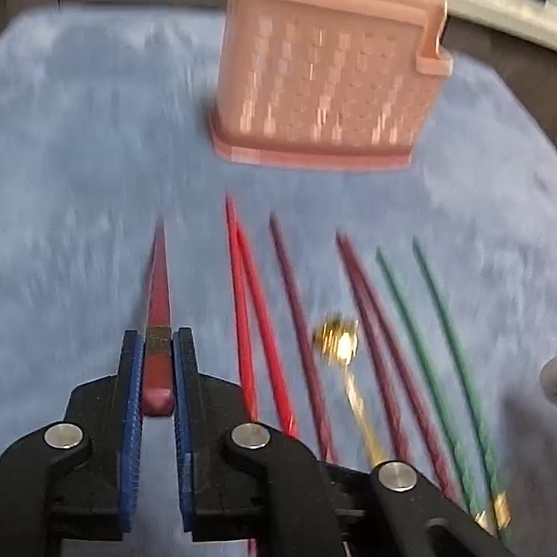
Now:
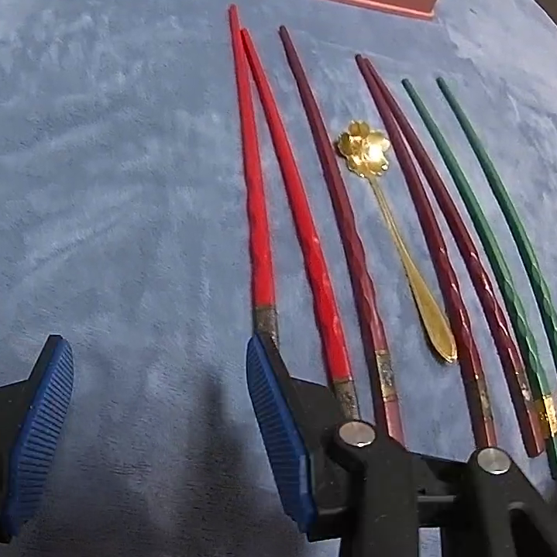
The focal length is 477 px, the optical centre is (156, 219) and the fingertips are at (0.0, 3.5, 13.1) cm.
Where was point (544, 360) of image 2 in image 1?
[477, 490]
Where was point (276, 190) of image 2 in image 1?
[264, 387]
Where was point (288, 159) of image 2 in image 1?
[274, 359]
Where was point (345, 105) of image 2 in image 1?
[324, 293]
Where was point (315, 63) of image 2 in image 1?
[300, 251]
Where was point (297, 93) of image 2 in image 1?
[283, 288]
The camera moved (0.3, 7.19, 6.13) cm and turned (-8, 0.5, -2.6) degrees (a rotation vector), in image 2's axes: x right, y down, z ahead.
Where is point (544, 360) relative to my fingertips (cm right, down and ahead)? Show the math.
In image 1: (477, 490)
Lens distortion: large, but it mostly cancels out here
Without the rotation = (477, 490) rotated by (8, -0.5, 2.6) degrees = (440, 419)
Parallax in x = 440 - 544 = -104 px
Pixels from centre = 440 - 156 = 284 px
Depth = (focal length * move right - pixels from centre * move ahead) / parallax = (477 * 0.3 - 284 * 6.13) / (-104) = (143.1 - 1740.92) / (-104) = -1597.82 / (-104) = 15.4 cm
Right of the camera ≈ 17.4 cm
Down from the camera ≈ 6.3 cm
From the fingertips = (right, down, depth) - fingertips = (17.4, 6.3, 15.4) - (0.0, 3.5, 13.1) = (17.4, 2.8, 2.3) cm
Would closing now pinch that exact spot? no
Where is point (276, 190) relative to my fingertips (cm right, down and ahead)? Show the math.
In image 1: (264, 387)
Lens distortion: too large to triangulate
Depth by eye ≈ 20.0 cm
Right of the camera ≈ 5.2 cm
Down from the camera ≈ -1.2 cm
From the fingertips = (right, down, depth) - fingertips = (5.2, -1.2, 20.0) - (0.0, 3.5, 13.1) = (5.2, -4.7, 6.9) cm
Would closing now pinch that exact spot? no
